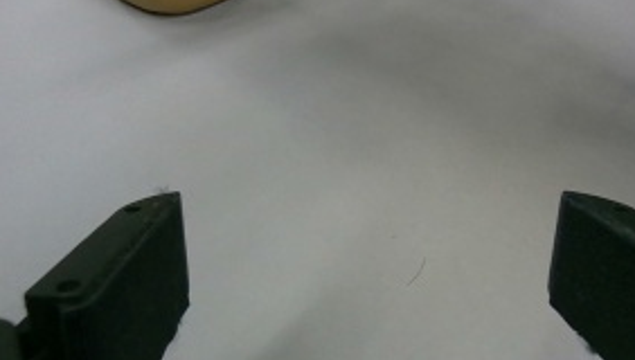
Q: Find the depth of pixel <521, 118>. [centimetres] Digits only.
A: 25.0
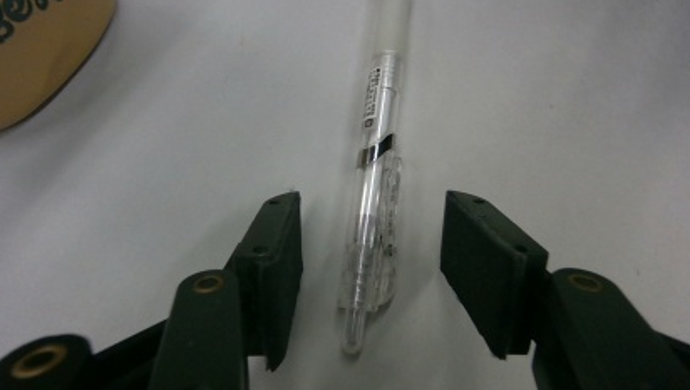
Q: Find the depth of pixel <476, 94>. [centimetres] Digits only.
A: 13.6
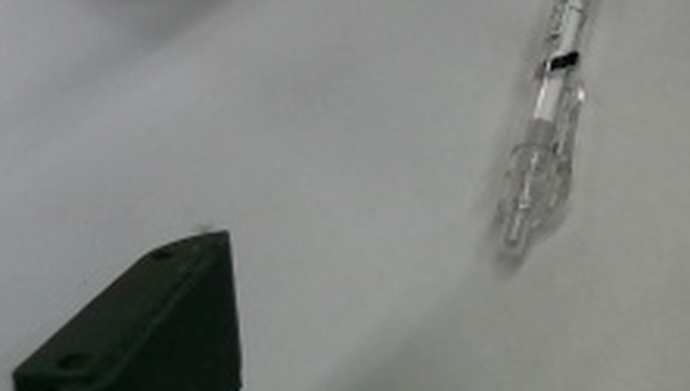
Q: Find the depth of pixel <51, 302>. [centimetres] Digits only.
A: 15.0
